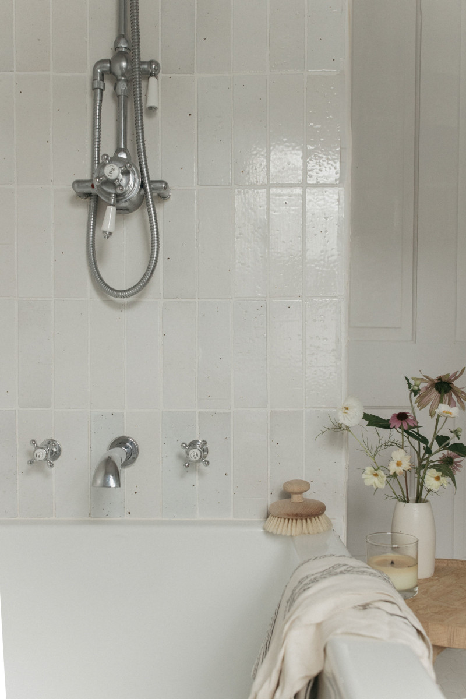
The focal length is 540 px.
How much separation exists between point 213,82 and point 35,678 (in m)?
1.26

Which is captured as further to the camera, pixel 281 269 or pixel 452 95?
pixel 452 95

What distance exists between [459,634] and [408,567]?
4.9 inches

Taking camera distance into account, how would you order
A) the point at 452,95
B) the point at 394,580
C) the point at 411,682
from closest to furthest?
the point at 411,682 < the point at 394,580 < the point at 452,95

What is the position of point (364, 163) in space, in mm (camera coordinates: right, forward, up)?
(425, 1753, 600)

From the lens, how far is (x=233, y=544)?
3.64 ft

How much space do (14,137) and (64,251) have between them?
0.88 ft

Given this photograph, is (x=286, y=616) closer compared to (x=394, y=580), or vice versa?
(x=286, y=616)

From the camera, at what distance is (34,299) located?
3.88 ft

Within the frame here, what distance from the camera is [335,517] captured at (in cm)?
117

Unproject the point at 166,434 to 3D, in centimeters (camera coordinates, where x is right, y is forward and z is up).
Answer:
(-14, 118, -18)

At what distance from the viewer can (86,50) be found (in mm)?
1163

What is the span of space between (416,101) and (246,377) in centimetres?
117

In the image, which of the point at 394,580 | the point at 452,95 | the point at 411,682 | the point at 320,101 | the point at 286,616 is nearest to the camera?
the point at 411,682

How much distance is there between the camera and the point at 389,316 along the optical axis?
1773 mm

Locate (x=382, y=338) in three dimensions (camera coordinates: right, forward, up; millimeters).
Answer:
(489, 1774, 35)

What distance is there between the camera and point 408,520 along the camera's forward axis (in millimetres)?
1089

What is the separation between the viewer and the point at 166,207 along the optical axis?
1.17 metres

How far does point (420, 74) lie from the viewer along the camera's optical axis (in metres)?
1.73

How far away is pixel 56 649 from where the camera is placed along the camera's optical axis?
1067mm

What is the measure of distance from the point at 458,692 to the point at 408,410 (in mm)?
841

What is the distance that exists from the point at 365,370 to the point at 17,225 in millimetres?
1128
